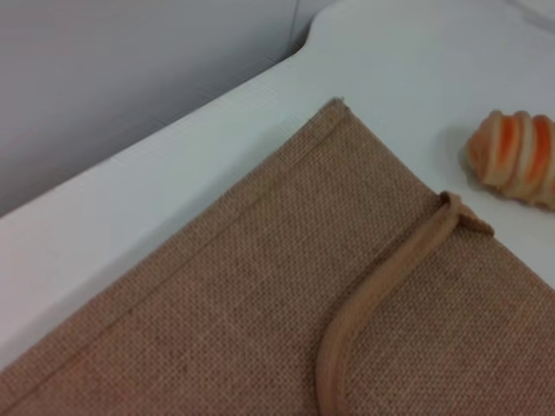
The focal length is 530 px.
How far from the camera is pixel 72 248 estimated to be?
268 millimetres

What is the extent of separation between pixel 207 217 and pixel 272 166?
45 mm

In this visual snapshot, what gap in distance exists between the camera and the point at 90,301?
0.229 metres

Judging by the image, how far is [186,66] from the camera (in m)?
0.342

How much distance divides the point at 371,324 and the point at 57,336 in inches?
5.68

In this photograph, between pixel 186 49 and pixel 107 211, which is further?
pixel 186 49

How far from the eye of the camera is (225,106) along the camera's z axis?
0.335m

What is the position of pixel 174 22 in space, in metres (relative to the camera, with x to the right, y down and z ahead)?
(-0.056, -0.109, 0.308)

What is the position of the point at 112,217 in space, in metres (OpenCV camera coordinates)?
(-0.084, 0.004, 0.280)

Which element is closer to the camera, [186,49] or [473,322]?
[473,322]

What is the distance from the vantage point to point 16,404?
0.694ft

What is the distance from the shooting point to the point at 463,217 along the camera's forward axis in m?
0.286

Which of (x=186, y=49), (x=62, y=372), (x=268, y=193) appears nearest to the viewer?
(x=62, y=372)

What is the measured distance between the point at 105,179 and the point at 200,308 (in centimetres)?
9.8

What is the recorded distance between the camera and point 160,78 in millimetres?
332

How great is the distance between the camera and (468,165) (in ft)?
1.112

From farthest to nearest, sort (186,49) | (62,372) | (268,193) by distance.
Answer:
(186,49), (268,193), (62,372)

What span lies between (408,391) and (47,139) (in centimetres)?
23.3

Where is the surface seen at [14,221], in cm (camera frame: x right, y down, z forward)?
(-13.1, 0.6, 27.1)

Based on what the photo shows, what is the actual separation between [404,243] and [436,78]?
16.0 cm

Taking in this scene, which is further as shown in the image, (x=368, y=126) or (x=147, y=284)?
(x=368, y=126)

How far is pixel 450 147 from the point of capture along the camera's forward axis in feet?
1.130

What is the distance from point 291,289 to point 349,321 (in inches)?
1.25
